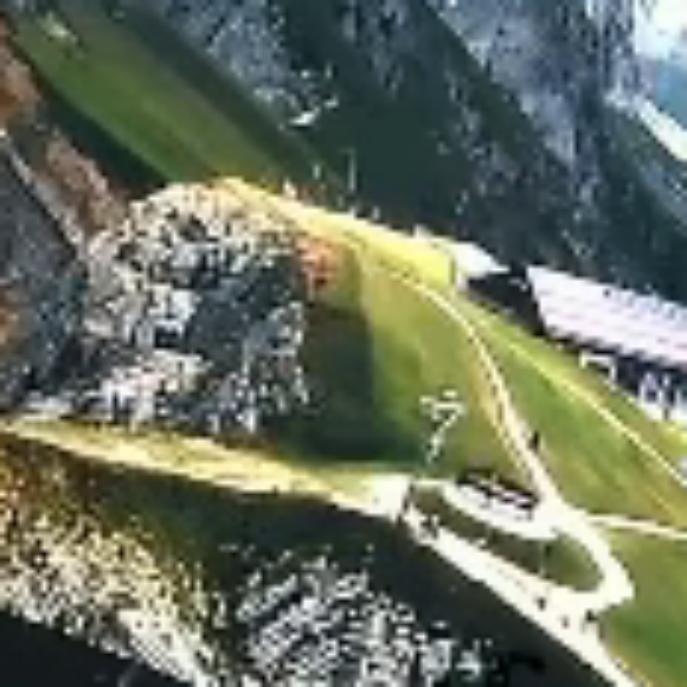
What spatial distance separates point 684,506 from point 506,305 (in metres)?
0.108

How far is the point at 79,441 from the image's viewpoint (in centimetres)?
54.1

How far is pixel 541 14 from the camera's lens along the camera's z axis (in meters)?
0.609

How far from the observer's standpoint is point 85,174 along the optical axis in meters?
0.583

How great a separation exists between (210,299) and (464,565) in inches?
5.91

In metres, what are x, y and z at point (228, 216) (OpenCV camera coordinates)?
(-0.048, -0.052, 0.574)

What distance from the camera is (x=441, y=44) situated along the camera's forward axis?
60.6cm

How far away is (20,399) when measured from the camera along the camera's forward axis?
0.550 metres

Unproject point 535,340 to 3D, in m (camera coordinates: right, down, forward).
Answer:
(0.077, -0.001, 0.550)

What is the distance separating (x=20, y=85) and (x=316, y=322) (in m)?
0.171

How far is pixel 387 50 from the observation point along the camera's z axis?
60.6 centimetres

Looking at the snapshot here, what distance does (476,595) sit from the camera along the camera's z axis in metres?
0.515

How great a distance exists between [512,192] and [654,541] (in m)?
0.161

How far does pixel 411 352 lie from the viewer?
54.6 cm

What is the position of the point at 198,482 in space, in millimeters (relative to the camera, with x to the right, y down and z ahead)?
(-57, 54, 532)

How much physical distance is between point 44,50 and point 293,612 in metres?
0.271

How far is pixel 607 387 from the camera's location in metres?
0.547

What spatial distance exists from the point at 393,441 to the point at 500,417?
0.043 metres
